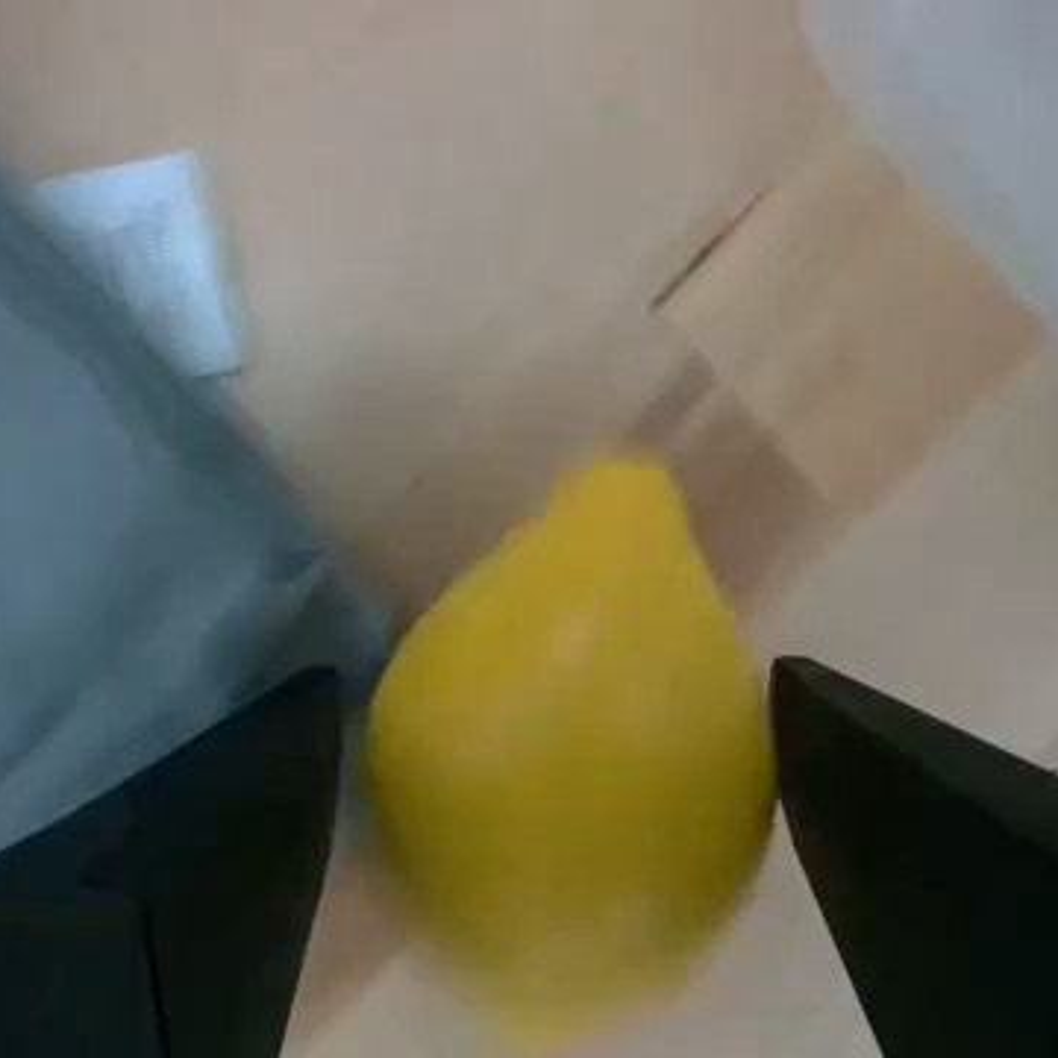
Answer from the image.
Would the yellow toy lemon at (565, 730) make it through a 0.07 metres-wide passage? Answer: yes
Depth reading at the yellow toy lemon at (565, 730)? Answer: 0.086 metres
